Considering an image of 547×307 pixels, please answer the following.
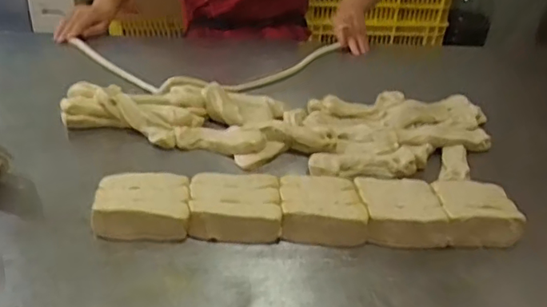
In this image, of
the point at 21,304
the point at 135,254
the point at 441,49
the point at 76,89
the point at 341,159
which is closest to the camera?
the point at 21,304

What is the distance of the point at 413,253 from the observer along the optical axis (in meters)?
0.722

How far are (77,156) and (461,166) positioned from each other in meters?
0.588

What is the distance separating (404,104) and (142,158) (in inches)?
17.21

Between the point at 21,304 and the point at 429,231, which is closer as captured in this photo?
the point at 21,304

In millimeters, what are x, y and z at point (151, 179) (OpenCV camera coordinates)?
(-161, 34, 734)

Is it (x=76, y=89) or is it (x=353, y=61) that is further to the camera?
(x=353, y=61)

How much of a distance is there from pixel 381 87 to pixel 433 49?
0.228m

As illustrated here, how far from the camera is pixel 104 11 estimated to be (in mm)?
1205

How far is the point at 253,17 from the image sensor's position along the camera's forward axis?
4.355 ft

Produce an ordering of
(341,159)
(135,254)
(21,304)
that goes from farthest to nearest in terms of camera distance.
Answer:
(341,159), (135,254), (21,304)

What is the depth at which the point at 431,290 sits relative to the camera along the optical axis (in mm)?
662

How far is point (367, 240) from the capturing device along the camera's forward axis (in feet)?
2.334

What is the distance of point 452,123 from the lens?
0.929 m

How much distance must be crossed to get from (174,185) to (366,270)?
0.267 meters

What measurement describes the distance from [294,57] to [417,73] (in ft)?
2.709

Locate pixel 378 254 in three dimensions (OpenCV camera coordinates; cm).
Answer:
(13.4, 12.9, 70.8)

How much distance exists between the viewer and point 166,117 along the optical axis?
0.880 m

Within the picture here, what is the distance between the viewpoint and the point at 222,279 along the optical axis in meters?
0.651

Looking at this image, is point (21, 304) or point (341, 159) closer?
point (21, 304)

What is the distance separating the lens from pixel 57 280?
2.066 ft

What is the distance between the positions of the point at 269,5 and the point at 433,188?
0.728 m

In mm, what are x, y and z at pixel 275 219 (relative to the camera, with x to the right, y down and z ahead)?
(2, 82, 693)
